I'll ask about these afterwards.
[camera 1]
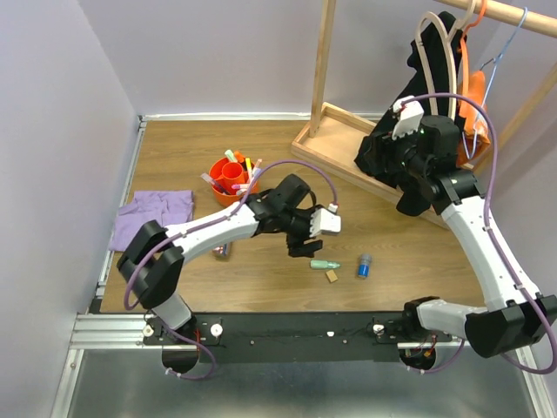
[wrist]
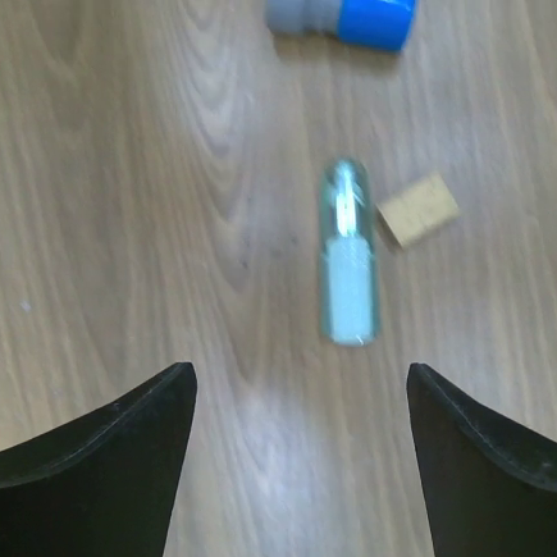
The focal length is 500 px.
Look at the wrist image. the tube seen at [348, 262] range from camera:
23cm
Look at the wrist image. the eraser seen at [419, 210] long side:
3cm
